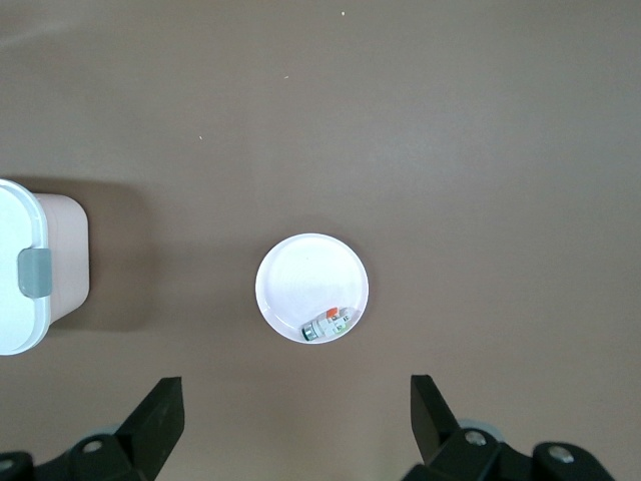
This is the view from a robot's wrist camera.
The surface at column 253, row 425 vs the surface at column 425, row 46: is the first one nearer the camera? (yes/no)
no
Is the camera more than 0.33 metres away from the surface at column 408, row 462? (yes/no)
yes
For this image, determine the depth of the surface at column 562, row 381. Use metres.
around 0.653 metres
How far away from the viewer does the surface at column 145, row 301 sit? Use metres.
around 0.663 metres
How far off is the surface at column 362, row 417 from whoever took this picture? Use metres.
around 0.675 metres
